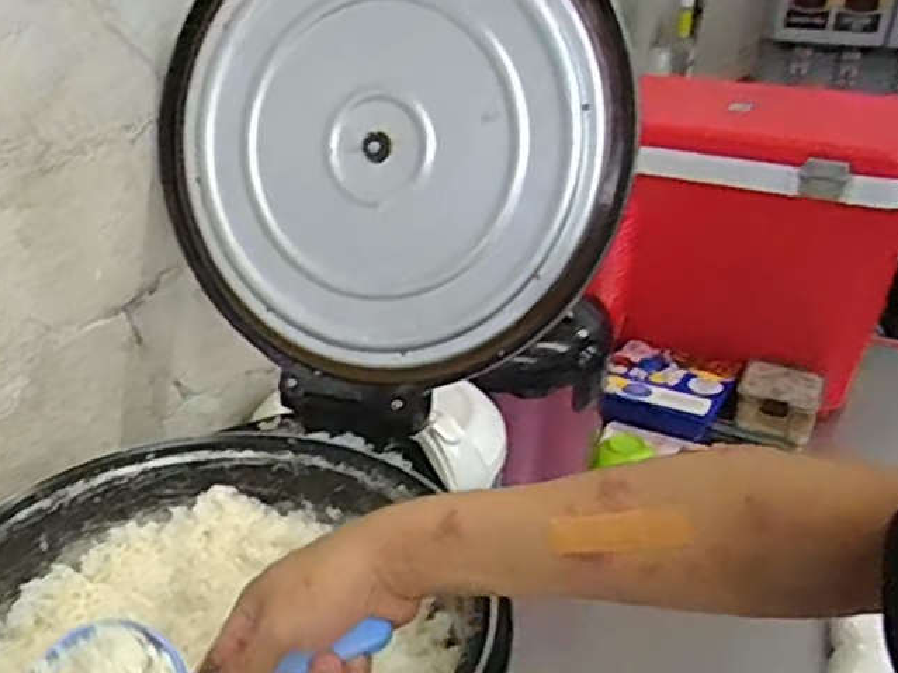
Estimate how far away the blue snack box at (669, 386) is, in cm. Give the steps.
Opposite edges: (606, 369), (730, 399)
Actual span ≈ 18.2 cm
Span in pixels = √((730 - 606)² + (399 - 369)²) = 128 px
Focal length ≈ 890 px
Distance = focal length × actual span / span in pixels = 890 × 18.2 / 128 = 126.5 cm
